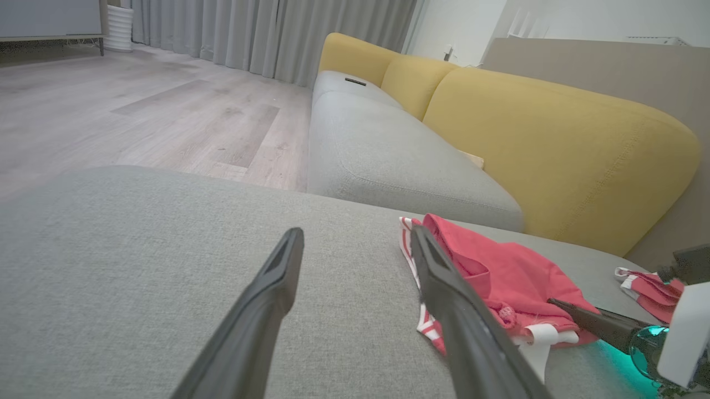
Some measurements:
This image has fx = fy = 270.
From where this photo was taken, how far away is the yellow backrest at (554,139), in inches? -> The depth is 29.7in.
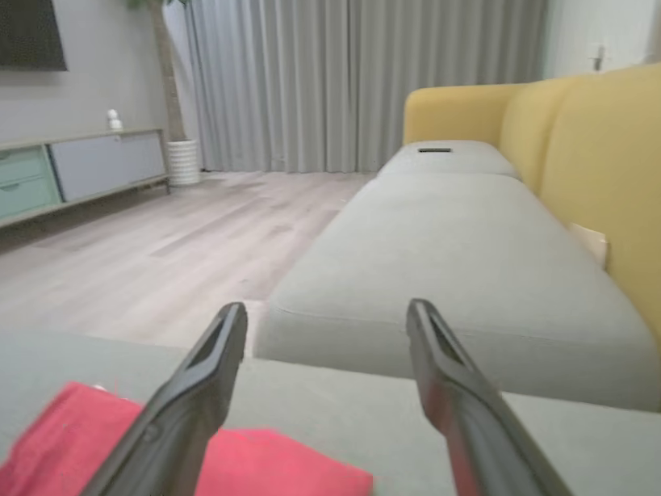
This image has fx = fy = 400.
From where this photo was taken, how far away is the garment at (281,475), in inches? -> The depth is 8.9in.
